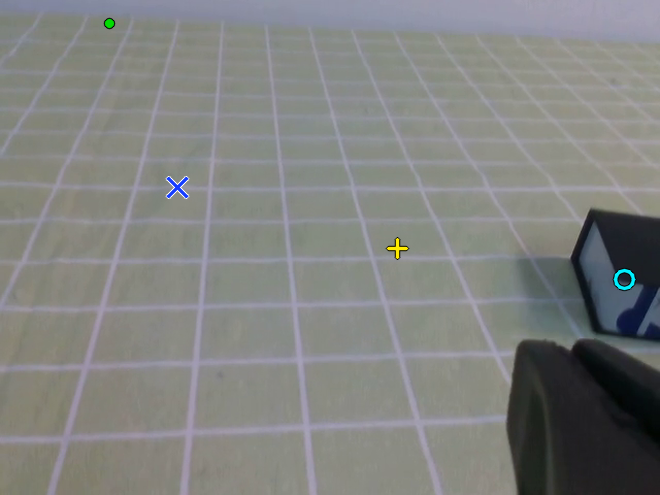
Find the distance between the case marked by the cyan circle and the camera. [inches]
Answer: Approx. 12.0 inches.
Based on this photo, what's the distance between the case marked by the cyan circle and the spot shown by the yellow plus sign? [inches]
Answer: Approx. 4.9 inches.
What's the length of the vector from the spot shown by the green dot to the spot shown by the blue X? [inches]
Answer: Approx. 14.4 inches.
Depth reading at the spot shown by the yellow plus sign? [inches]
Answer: Approx. 14.8 inches.
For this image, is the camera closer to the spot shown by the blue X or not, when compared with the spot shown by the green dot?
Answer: Yes.
